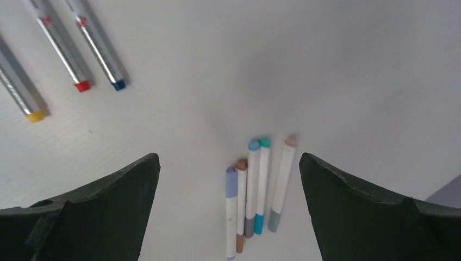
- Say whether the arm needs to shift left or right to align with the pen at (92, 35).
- left
